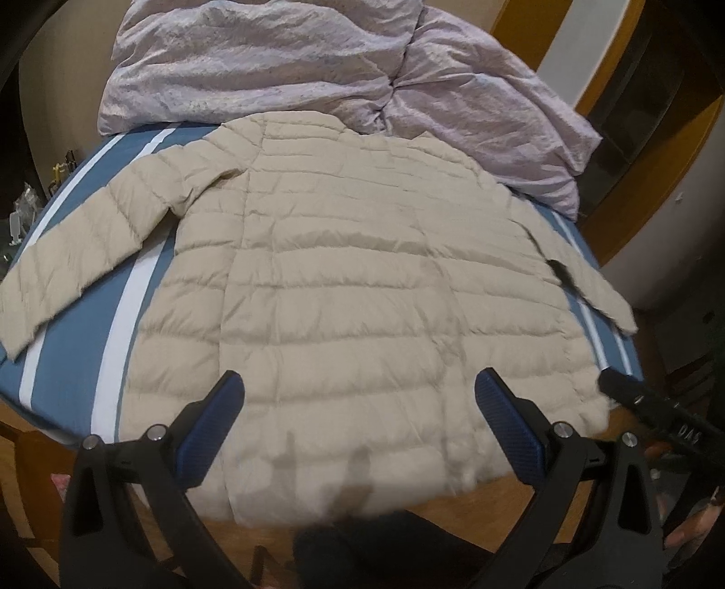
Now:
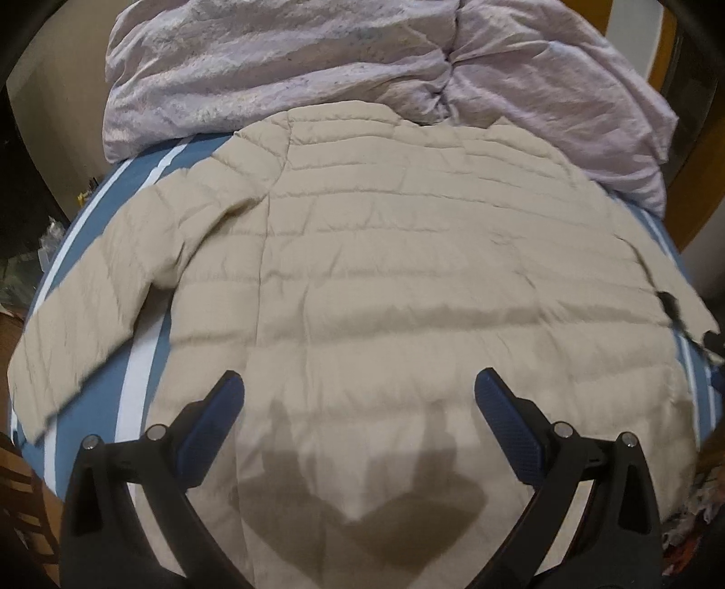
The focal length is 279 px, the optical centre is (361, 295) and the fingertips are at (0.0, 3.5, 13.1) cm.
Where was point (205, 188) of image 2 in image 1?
[203, 158]
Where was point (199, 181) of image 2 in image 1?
[197, 153]
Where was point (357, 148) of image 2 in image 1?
[312, 145]
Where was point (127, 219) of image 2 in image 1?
[136, 173]
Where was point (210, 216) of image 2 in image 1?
[210, 176]
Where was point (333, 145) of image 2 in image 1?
[294, 141]
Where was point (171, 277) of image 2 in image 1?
[182, 208]
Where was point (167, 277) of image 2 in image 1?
[179, 207]
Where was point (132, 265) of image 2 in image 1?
[150, 198]
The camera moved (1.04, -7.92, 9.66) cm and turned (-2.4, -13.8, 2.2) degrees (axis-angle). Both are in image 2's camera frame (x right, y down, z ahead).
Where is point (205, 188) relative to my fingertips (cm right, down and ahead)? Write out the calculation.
Same point in image 1: (203, 158)
Lens distortion: too large to triangulate
Depth by eye: about 22.0 cm
Right of the camera: about -14.8 cm
Down from the camera: about -10.1 cm
From the fingertips = (right, down, depth) - fingertips = (-14.8, -10.1, 22.0) - (0.0, 3.5, 13.1) = (-14.8, -13.6, 8.9) cm
Between the fingers? no
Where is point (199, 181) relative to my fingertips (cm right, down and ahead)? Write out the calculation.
Same point in image 1: (197, 153)
Lens distortion: too large to triangulate
Depth by eye: about 23.0 cm
Right of the camera: about -16.3 cm
Down from the camera: about -11.5 cm
From the fingertips = (right, down, depth) - fingertips = (-16.3, -11.5, 23.0) - (0.0, 3.5, 13.1) = (-16.3, -15.0, 9.9) cm
Between the fingers? no
